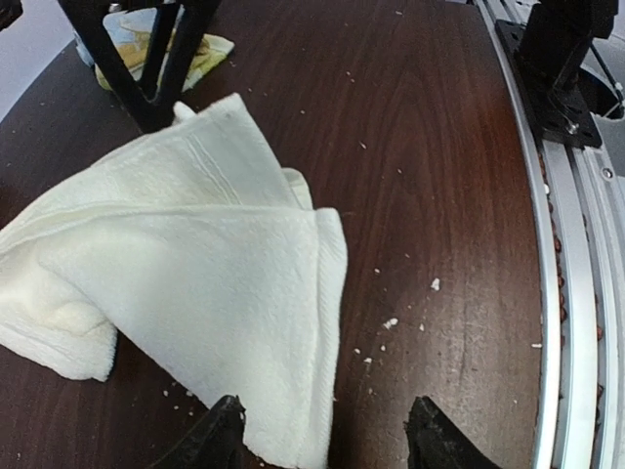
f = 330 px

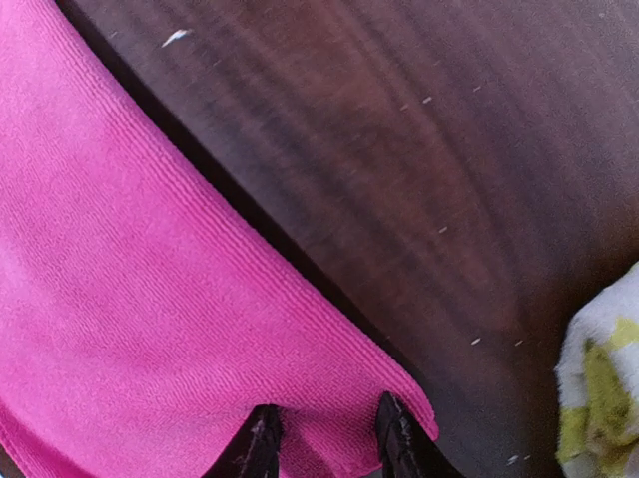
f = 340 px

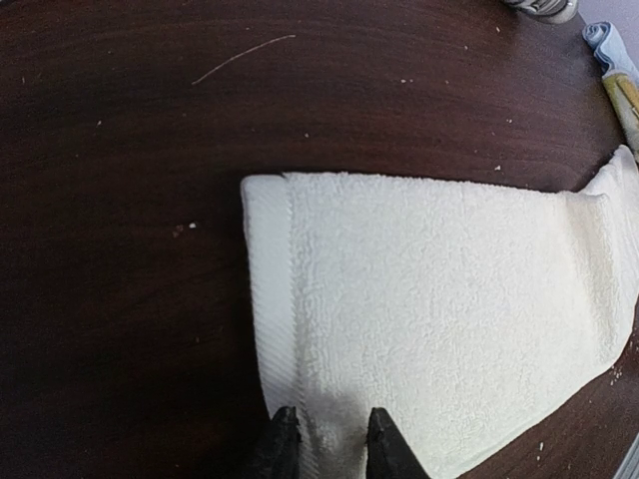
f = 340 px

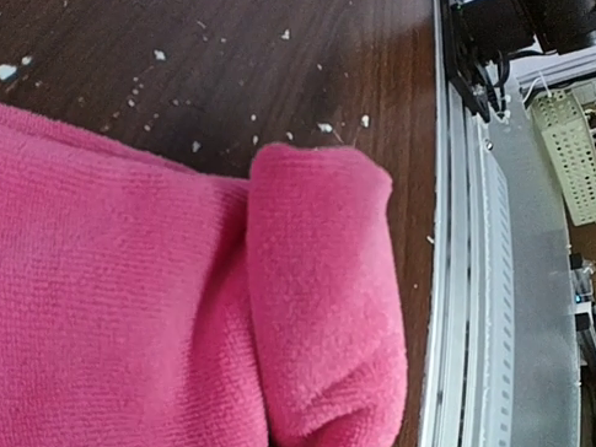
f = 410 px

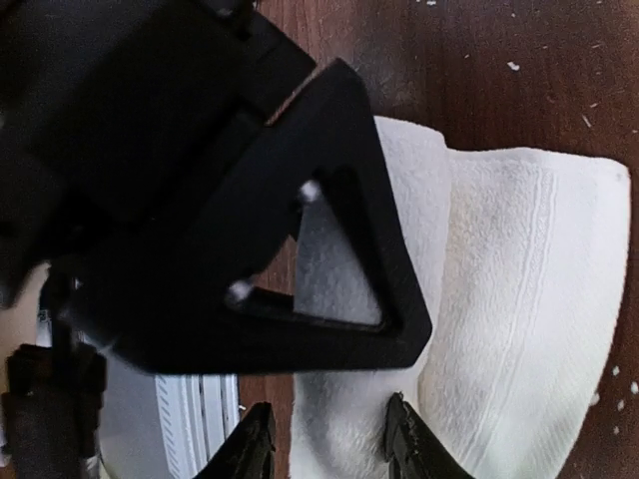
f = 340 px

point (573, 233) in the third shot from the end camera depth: 0.177 m
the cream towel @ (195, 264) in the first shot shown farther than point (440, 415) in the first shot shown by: 0.067 m
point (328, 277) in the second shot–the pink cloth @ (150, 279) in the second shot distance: 0.051 m
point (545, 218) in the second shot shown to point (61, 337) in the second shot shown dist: 0.165 m
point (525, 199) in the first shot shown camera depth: 0.187 m
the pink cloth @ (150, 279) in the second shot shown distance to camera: 0.087 m
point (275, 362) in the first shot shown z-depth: 0.135 m
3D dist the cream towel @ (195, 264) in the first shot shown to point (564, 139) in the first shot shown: 0.272 m
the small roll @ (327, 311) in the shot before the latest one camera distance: 0.081 m
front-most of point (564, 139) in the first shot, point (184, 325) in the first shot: Point (184, 325) in the first shot
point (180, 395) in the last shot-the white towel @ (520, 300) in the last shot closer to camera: The white towel @ (520, 300) in the last shot
